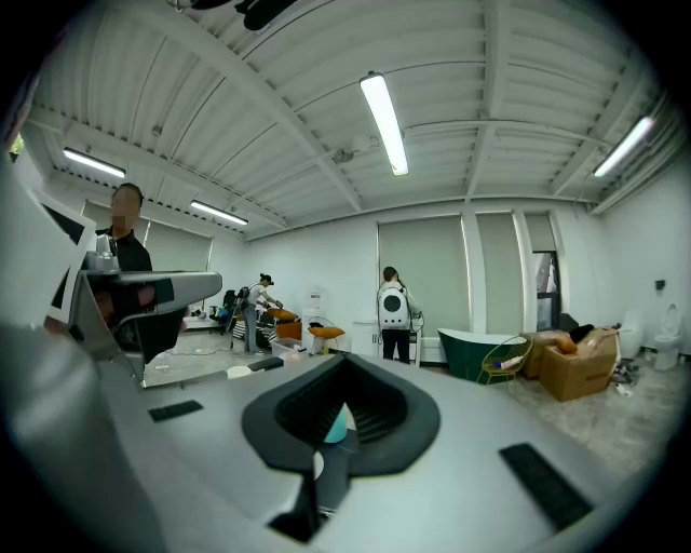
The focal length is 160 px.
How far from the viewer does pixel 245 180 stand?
7.101ft

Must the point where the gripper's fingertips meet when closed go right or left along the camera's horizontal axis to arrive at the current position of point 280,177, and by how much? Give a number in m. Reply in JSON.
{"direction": "left", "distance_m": 0.962}

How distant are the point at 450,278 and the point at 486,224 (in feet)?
3.724

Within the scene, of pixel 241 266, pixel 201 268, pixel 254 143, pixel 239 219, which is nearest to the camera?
pixel 254 143

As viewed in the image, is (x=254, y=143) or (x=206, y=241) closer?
(x=254, y=143)

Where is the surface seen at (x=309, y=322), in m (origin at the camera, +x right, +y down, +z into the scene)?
(-0.672, 0.902, 2.958)

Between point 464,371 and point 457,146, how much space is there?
2.742m

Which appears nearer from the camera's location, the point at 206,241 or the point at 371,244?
the point at 371,244

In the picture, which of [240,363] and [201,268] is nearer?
[240,363]

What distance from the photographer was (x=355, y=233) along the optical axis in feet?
10.183

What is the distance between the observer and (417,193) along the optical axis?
2.416 meters

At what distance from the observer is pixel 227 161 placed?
1688mm

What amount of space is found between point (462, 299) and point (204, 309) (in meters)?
5.729

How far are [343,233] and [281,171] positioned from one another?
161.9 cm

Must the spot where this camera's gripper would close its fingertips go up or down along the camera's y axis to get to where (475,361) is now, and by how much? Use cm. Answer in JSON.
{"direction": "down", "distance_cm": 96.6}

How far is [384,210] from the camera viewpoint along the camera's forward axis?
2.920 meters

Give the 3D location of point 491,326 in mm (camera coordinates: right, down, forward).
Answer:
(2282, 815, 1968)

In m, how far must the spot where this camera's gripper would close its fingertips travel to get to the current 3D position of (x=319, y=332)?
2.537

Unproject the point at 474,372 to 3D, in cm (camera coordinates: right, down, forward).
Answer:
(155.9, 117.9, 148.4)

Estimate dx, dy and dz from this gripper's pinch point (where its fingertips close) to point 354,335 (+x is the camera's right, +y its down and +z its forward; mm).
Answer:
(146, 838, 2190)

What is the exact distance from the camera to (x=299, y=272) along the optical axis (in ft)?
11.565

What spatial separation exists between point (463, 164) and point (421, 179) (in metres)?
0.650

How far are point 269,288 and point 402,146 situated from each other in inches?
153.78

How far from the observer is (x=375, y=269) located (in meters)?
2.852

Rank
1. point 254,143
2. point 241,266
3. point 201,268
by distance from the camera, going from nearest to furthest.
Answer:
point 254,143
point 201,268
point 241,266

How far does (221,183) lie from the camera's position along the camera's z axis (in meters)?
2.106

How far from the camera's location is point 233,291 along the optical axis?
3996 mm
